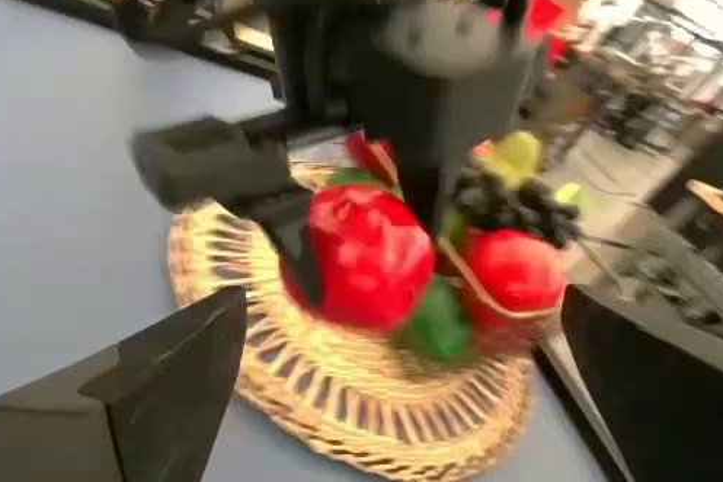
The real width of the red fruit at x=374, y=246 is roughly 57 mm.
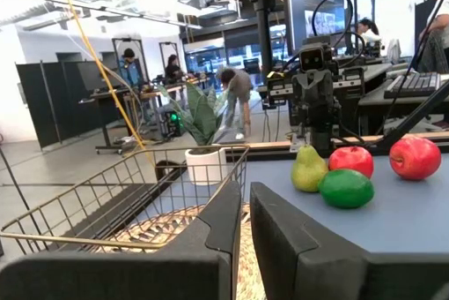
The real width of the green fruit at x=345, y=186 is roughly 83 mm.
